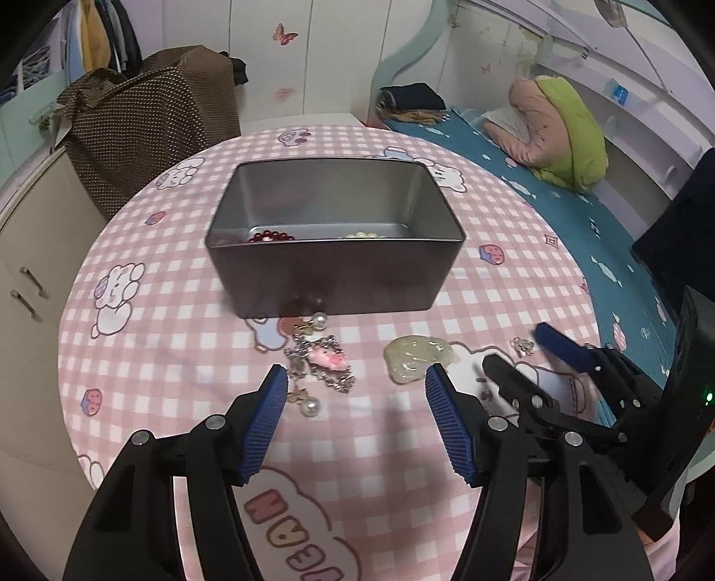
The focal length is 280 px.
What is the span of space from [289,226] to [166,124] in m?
0.68

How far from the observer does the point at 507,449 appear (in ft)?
0.20

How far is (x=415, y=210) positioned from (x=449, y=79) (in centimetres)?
171.6

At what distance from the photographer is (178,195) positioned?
26.2cm

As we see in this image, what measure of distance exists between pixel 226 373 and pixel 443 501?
153mm

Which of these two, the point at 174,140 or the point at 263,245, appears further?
the point at 174,140

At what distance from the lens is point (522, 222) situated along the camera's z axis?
28.7 centimetres

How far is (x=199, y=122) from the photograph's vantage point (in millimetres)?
558

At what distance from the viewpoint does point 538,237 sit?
27.4 centimetres

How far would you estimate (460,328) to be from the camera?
193mm

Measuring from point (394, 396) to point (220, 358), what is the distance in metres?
0.11

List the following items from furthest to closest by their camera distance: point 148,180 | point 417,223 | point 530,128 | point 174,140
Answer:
point 530,128, point 148,180, point 174,140, point 417,223

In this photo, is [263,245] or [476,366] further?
[476,366]

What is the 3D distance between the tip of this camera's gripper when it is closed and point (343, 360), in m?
0.03

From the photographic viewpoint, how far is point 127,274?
0.19 meters

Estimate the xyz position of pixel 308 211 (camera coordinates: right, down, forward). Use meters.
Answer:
(-0.044, -0.076, 0.226)

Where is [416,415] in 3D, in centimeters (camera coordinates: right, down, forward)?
(3.4, 7.0, 15.4)

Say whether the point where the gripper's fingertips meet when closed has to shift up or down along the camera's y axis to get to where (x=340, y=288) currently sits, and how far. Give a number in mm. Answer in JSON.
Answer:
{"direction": "up", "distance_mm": 42}

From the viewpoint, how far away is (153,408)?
134mm

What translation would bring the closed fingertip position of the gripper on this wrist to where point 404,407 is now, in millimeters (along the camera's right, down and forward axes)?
(27, 30, 26)

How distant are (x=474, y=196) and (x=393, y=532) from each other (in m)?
0.34

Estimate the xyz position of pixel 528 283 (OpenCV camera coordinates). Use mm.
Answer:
(162, -16, 228)

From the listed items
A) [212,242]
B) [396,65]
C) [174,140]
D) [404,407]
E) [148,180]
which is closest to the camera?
[212,242]

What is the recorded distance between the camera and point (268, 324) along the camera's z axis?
0.18m

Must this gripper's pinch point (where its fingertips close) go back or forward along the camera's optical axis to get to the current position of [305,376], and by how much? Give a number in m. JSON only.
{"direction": "forward", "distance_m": 0.032}

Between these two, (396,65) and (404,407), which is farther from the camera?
(396,65)

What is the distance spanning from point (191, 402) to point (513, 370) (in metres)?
0.20
